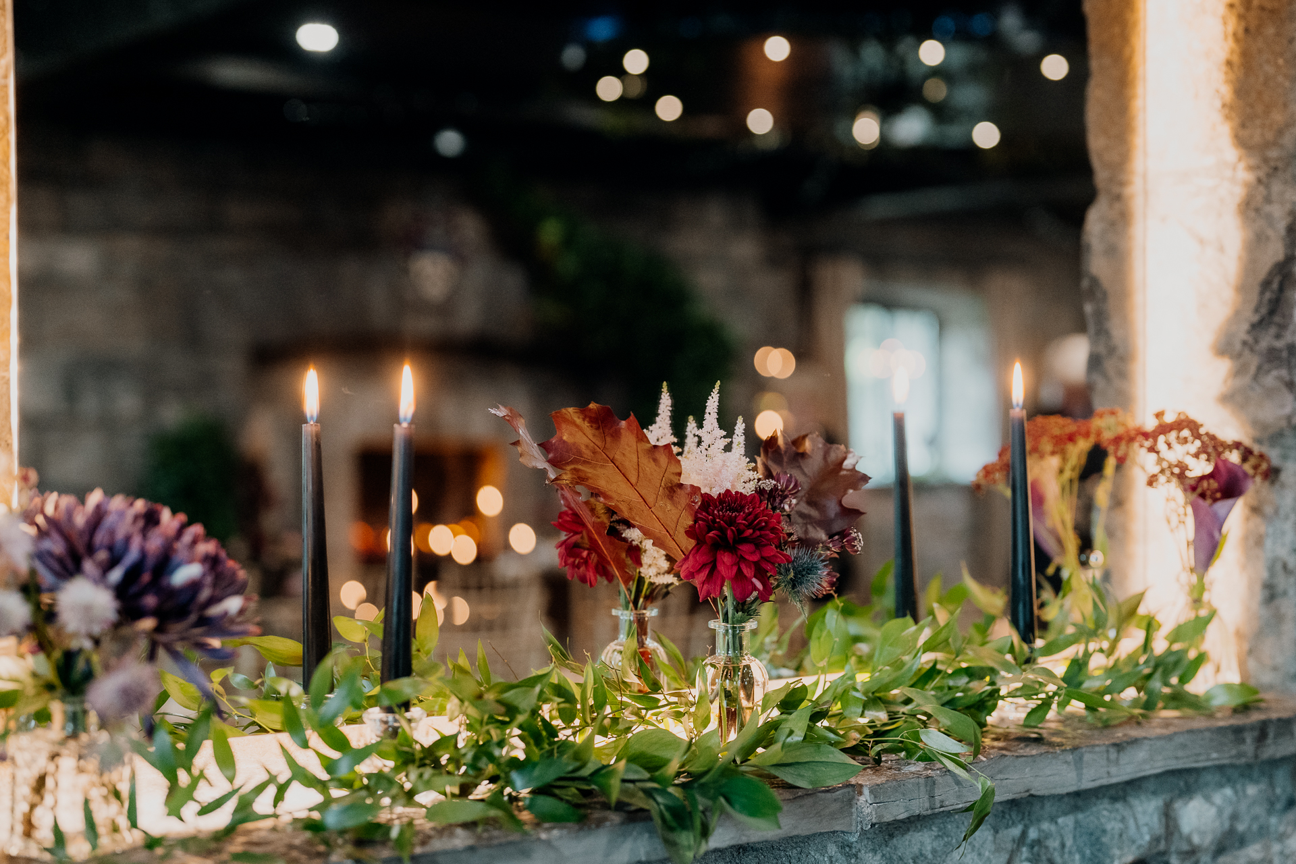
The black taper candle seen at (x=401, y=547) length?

21.4 cm

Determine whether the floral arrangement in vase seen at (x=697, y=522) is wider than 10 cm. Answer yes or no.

yes

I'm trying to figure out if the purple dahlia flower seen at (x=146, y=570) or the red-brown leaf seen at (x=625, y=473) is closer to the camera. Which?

the purple dahlia flower

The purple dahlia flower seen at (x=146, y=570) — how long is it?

16.3 cm

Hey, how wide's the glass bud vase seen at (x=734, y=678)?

4.8 cm

